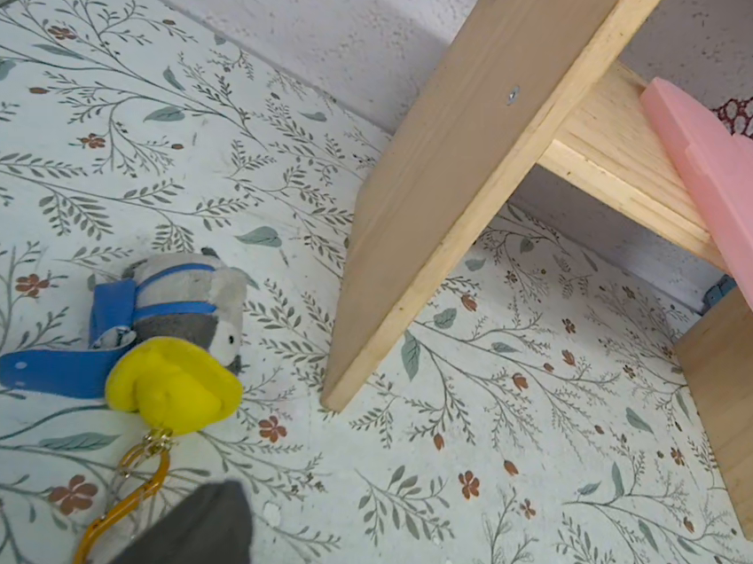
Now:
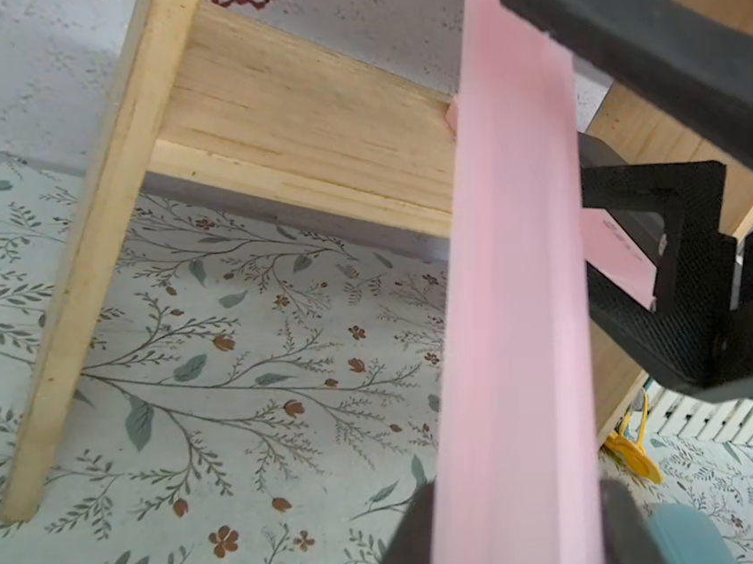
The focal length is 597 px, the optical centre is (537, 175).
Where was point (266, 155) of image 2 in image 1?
[613, 166]
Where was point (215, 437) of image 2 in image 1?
[463, 387]
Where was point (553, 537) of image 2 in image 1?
moved
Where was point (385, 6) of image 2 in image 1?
[653, 26]
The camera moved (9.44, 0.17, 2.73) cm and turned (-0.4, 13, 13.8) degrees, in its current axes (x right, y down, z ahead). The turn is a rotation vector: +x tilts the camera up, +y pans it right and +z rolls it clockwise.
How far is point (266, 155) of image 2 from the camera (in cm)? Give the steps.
In image 1: (613, 166)
Lens distortion: small
Without the rotation = (613, 166) rotated by (0.4, -13, -13.8) degrees = (473, 160)
Disparity in x = 473 - 266 = 207 px
Pixels from centre = 473 - 537 = -64 px
Depth = (focal length · move right - pixels from centre · move ahead) / disparity = (597 · 9.44 - (-64) · 2.73) / 207 = (5635.68 - (-174.72)) / 207 = 5810.4 / 207 = 28.1 cm
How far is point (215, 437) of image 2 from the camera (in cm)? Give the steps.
In image 1: (463, 387)
Lens distortion: small, but non-square pixels can throw off triangulation
Depth ≈ 38.0 cm
